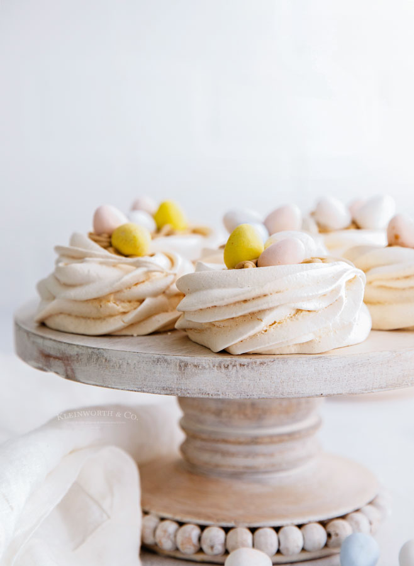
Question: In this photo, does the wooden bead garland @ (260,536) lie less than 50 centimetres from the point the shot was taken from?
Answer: nope

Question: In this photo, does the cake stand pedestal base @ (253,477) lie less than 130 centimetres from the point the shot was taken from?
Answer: yep

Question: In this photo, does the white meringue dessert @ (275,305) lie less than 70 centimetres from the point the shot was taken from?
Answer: yep

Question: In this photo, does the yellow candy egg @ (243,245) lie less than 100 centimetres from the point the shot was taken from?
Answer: yep

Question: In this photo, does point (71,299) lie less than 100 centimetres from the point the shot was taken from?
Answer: yep

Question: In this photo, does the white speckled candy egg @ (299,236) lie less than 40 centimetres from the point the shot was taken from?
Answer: nope

